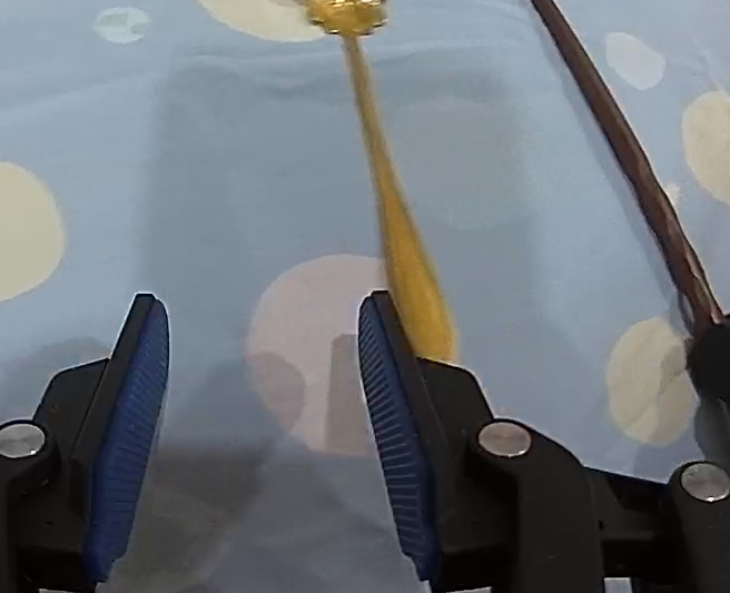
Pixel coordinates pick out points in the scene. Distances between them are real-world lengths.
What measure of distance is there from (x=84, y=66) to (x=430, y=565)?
5.59 inches

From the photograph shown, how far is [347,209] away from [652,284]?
0.089 meters

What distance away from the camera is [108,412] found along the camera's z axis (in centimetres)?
8.7

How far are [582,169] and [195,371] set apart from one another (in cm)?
11.9

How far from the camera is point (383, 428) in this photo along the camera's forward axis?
11.1 cm

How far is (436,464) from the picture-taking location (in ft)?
0.281

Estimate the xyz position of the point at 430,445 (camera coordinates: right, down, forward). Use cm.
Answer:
(0.9, 2.0, 8.8)

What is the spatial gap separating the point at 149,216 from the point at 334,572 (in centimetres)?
8.8

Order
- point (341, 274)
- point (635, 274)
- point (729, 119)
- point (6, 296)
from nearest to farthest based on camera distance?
point (6, 296)
point (341, 274)
point (635, 274)
point (729, 119)

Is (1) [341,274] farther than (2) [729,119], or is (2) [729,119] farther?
(2) [729,119]

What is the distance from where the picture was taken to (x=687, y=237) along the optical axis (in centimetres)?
19.1

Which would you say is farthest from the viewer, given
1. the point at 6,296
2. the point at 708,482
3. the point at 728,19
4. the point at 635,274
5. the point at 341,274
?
the point at 728,19

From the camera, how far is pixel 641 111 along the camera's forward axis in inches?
8.02

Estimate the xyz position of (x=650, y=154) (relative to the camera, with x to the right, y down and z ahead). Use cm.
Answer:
(9.0, -4.0, 19.8)

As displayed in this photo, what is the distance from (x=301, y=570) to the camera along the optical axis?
0.133m

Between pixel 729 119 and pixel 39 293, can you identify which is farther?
pixel 729 119

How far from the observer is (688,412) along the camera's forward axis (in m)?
0.171

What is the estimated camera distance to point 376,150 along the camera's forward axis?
0.561ft

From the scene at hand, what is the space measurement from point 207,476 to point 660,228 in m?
0.140

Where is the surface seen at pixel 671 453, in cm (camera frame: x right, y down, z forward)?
(8.0, 4.5, 16.5)

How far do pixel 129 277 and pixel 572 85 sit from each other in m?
0.142

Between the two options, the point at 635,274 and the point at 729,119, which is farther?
the point at 729,119

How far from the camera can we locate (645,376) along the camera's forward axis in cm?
17.1
